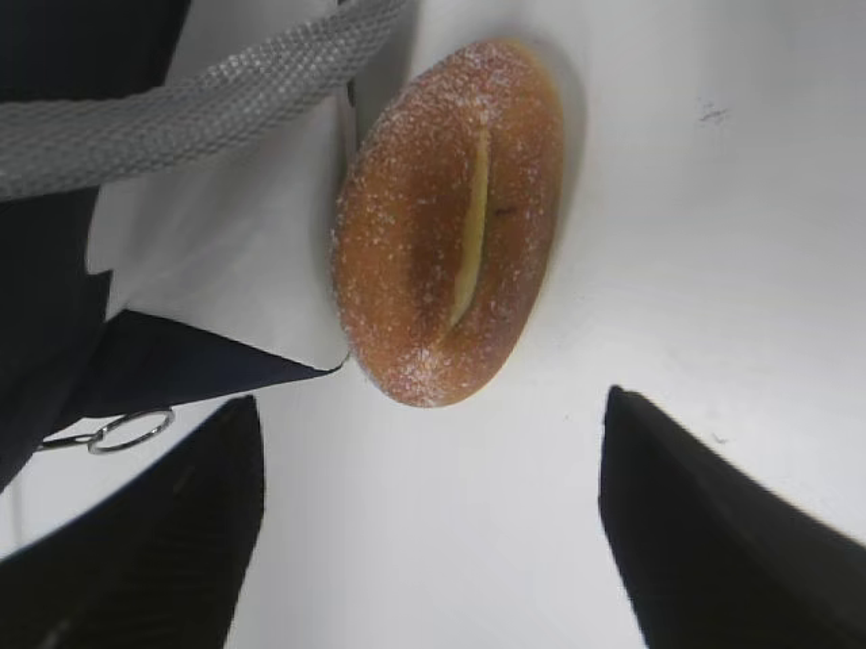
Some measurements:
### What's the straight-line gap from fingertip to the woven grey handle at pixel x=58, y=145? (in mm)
It's 81 mm.

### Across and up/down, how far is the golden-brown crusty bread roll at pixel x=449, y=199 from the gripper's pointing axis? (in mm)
You'd move 7 mm to the right and 24 mm up.

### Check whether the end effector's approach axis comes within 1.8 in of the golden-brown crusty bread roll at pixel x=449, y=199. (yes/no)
yes

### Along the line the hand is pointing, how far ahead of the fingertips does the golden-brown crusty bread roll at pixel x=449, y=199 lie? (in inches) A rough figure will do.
Approx. 3 in.

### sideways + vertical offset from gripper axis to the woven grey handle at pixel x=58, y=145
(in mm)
The alignment correction needed for the woven grey handle at pixel x=58, y=145 in the gripper frame is 61 mm to the left and 51 mm up.

